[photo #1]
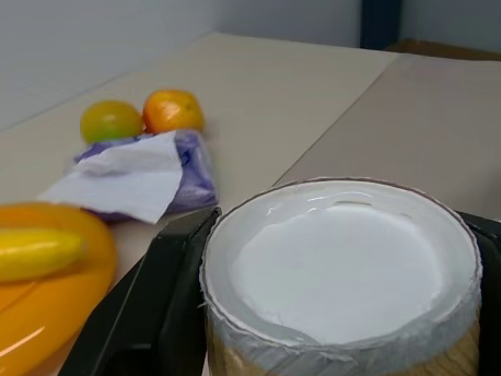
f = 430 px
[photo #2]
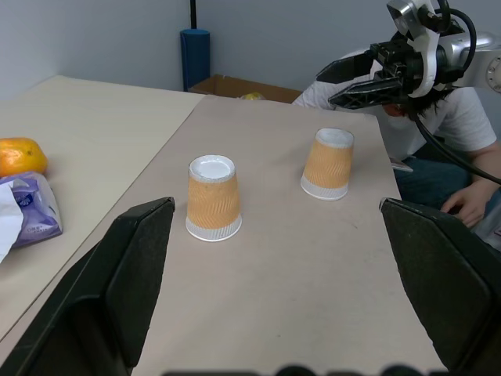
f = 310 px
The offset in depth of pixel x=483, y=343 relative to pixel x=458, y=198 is -75.1 centimeters.
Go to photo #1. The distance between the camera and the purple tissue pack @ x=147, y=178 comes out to 38.5 centimeters.
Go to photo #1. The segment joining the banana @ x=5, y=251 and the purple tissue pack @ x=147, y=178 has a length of 13.4 centimeters.
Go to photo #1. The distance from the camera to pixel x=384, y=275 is 7.1 centimeters.
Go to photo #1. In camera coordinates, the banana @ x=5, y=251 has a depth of 27.4 centimeters.
